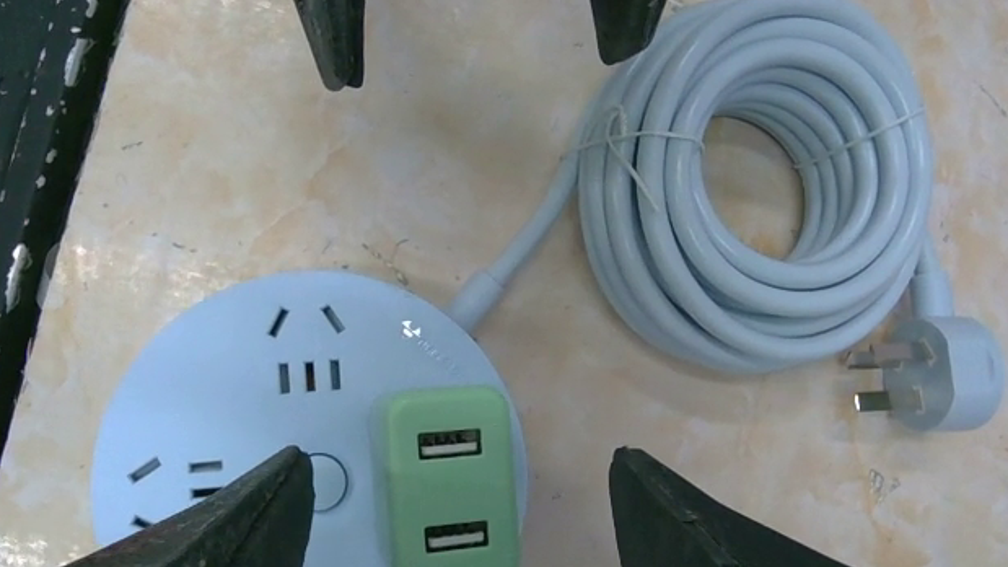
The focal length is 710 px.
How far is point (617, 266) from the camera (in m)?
0.196
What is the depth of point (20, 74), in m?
0.196
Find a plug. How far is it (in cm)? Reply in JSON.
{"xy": [942, 362], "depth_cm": 20.8}
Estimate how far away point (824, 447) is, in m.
0.232
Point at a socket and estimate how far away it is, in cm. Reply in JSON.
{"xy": [266, 370], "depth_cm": 17.6}
